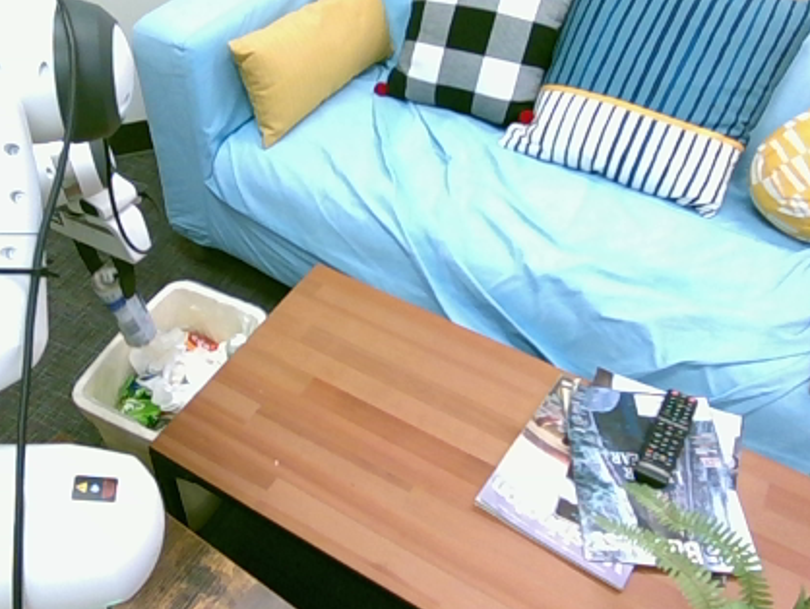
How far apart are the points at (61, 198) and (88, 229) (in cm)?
17.0
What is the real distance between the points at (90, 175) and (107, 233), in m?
0.157
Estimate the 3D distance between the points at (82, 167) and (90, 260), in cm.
28.1
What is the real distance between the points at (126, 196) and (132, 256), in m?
0.084
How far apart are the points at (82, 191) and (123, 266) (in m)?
0.217
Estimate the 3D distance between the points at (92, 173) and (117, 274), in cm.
24.8
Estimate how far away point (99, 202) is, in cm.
102.5
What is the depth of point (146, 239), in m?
1.078
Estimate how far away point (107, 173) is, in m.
0.941
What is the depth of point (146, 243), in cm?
108.0
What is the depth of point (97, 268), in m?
1.192
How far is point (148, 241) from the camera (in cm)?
108.2
